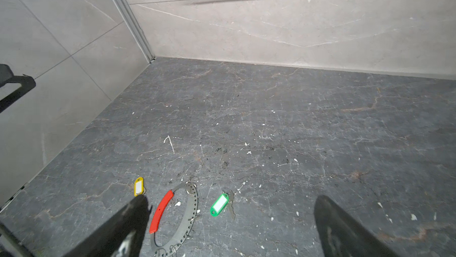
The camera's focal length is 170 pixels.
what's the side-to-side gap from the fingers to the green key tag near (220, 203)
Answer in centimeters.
2.2 to the left

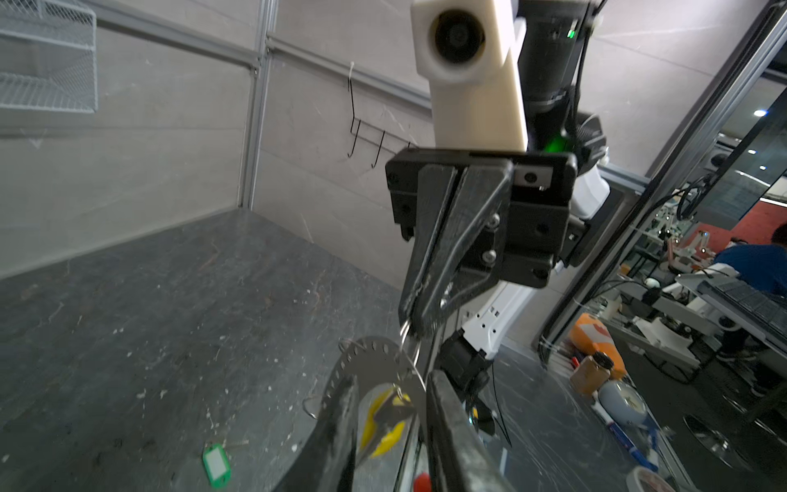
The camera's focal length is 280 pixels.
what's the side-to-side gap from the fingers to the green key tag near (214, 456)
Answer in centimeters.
22.8 to the left

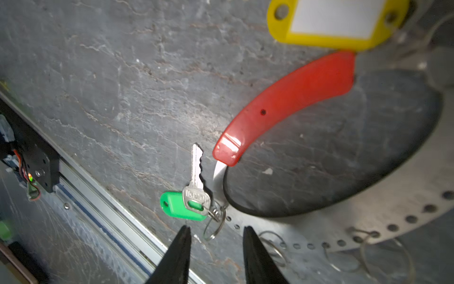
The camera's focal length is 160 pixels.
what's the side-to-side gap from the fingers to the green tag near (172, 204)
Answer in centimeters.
3.6 to the left

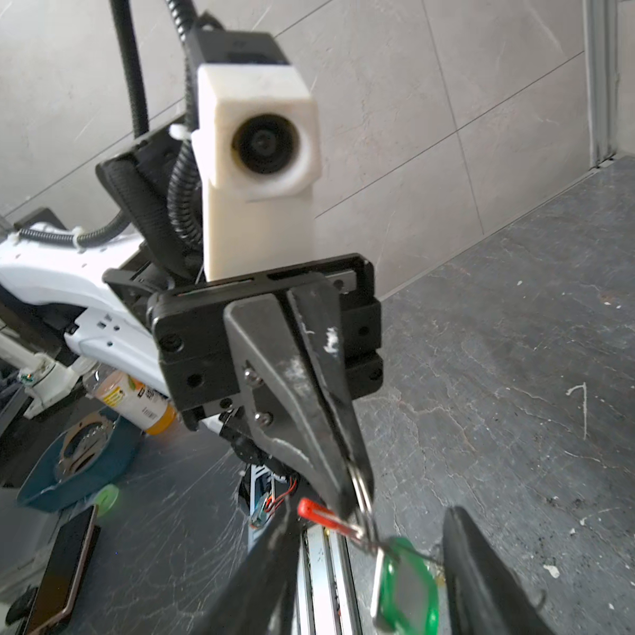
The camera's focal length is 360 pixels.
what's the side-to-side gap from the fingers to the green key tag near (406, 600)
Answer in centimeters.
1.1 to the right

